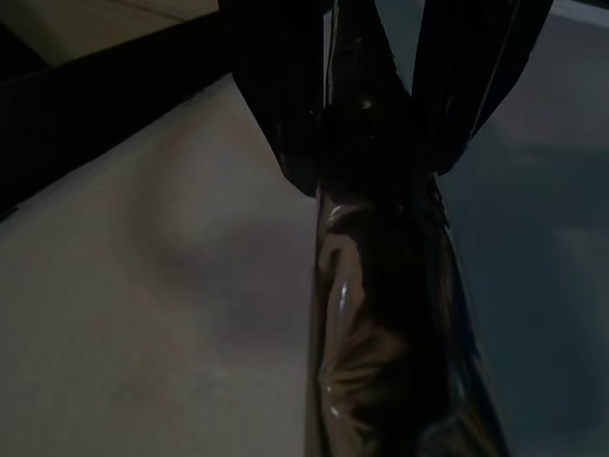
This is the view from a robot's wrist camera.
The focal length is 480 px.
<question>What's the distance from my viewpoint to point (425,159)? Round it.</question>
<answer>3 inches</answer>
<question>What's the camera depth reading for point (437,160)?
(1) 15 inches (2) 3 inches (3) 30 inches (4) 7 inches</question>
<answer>(2)</answer>
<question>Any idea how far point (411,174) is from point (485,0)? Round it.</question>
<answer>1 inch</answer>
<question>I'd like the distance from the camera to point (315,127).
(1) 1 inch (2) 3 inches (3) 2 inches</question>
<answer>(2)</answer>
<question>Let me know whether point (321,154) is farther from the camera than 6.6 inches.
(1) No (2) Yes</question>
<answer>(1)</answer>
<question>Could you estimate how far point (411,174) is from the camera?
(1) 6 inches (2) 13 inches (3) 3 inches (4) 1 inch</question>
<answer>(3)</answer>
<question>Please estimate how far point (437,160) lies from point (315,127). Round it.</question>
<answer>1 inch</answer>
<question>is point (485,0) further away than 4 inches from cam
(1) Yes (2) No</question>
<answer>(2)</answer>
